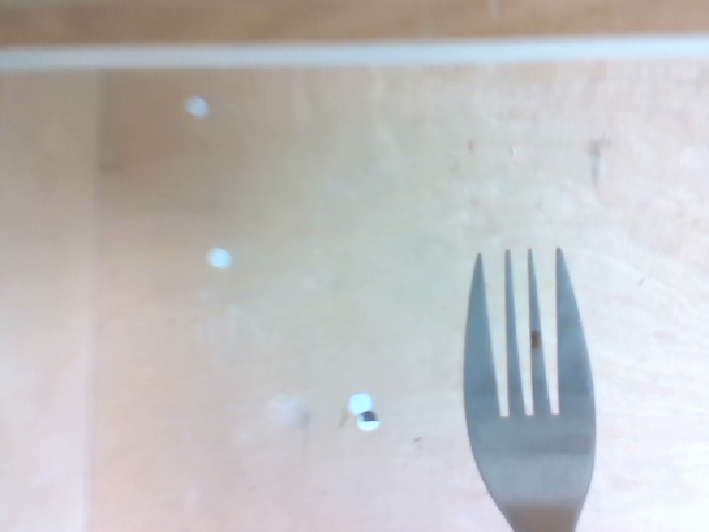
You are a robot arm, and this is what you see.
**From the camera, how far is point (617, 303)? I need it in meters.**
About 0.319 m from the camera.

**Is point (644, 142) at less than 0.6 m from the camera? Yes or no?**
Yes

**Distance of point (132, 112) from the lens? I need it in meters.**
Depth: 0.337 m.

